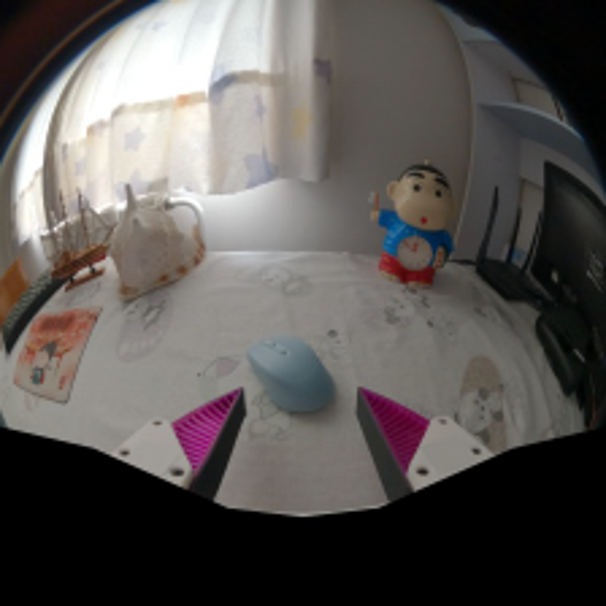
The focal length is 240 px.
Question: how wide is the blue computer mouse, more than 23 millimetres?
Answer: yes

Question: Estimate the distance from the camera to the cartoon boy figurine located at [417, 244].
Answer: about 355 millimetres

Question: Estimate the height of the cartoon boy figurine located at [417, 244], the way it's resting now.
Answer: about 199 millimetres

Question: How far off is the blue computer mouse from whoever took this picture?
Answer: about 207 millimetres

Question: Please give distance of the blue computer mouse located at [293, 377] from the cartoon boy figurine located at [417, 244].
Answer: about 298 millimetres

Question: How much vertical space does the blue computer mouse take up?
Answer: about 35 millimetres

